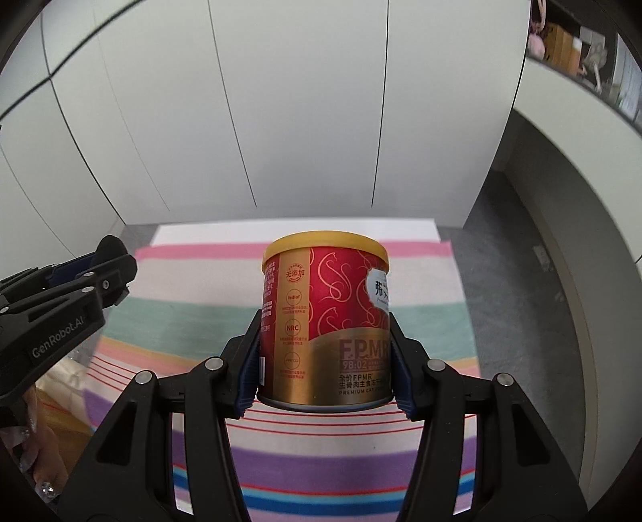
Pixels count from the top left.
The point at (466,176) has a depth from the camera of 0.78m.
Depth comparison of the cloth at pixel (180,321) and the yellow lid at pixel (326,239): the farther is the cloth.
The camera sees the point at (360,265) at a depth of 0.09m.
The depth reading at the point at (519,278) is 0.82m.
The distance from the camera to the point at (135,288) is 0.35m.
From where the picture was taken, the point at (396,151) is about 0.75m away.
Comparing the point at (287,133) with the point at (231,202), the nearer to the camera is the point at (287,133).
